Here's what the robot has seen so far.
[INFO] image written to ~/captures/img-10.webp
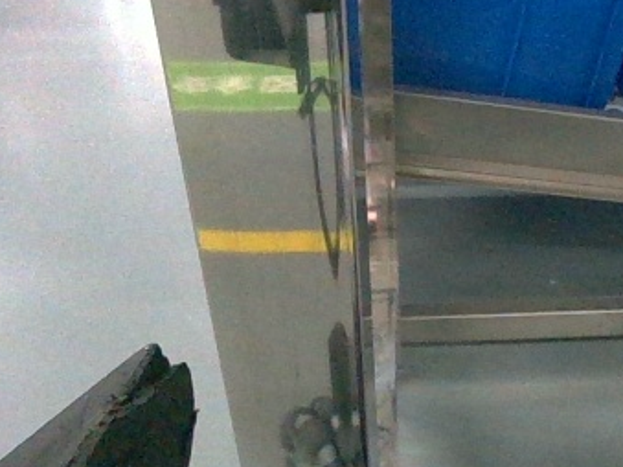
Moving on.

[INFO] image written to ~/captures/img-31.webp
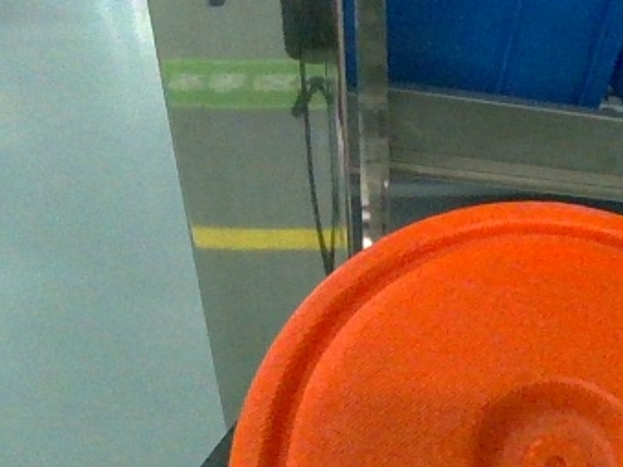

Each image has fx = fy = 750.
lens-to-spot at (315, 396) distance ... 7 centimeters
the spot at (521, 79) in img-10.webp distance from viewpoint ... 82 centimeters
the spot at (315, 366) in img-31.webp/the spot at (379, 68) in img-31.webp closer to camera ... the spot at (315, 366) in img-31.webp
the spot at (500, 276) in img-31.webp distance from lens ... 7 centimeters
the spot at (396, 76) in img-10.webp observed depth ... 83 centimeters
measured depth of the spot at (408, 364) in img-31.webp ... 7 centimeters
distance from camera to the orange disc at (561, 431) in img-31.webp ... 7 centimeters
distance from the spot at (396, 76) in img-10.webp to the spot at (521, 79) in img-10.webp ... 14 centimeters
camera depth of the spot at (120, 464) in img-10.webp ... 9 centimeters
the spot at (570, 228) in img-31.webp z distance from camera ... 7 centimeters
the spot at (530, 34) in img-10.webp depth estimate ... 79 centimeters
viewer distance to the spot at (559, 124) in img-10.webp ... 80 centimeters
